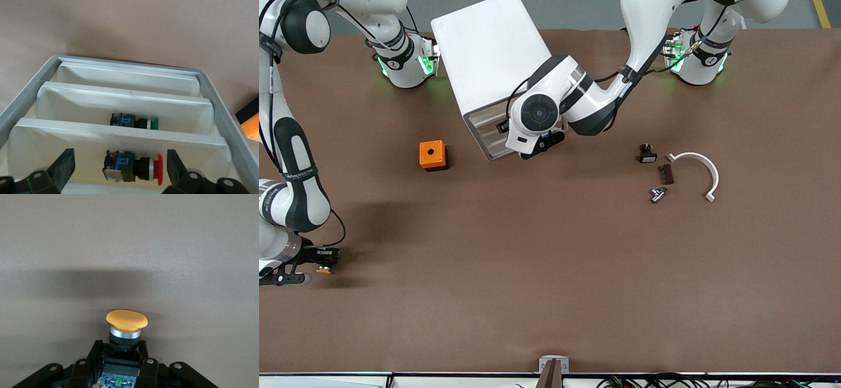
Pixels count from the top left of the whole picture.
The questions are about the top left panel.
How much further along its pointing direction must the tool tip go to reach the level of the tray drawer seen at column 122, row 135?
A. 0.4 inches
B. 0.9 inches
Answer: B
